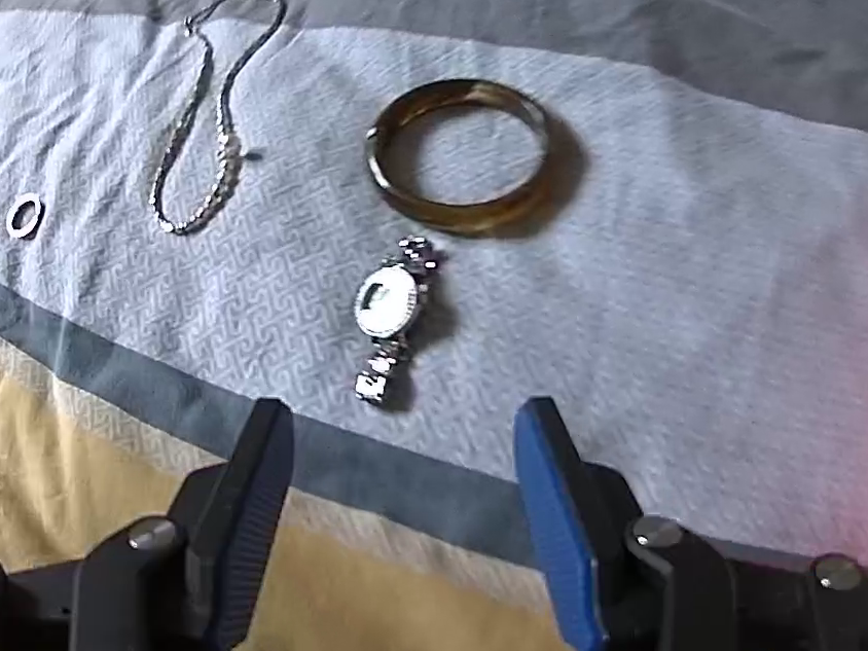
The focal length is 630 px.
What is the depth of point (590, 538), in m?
0.08
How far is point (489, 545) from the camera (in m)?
0.17
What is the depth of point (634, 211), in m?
0.22
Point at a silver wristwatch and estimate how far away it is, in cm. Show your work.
Position in the image: (393, 295)
Edge pixels: (355, 307), (414, 325)
Apparent size = sqrt((414 - 355)**2 + (325 - 307)**2) = 62 px
Real size ~ 2.1 cm
Depth = focal length * real size / apparent size = 630 * 2.1 / 62 = 21.3 cm
